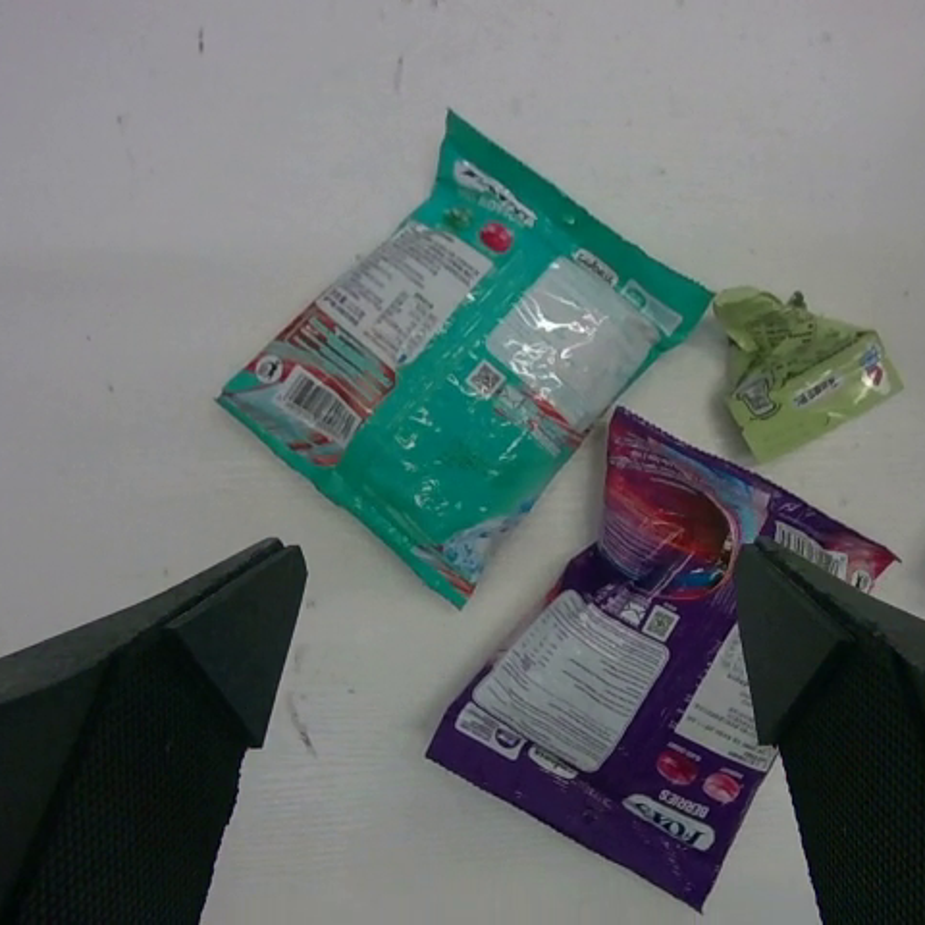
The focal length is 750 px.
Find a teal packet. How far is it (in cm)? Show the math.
Location: (432, 390)
Edges: (338, 503), (581, 207)
Span in pixels = √((581 - 338)² + (503 - 207)²) = 383 px
Real span ≈ 15.7 cm
Distance from the camera = focal length · real span / span in pixels = 750 · 15.7 / 383 = 30.7 cm
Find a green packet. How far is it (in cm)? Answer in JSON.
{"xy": [810, 370], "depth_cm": 34.7}
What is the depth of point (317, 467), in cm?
30.7
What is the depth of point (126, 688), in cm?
8.8
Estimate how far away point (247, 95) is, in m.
0.341
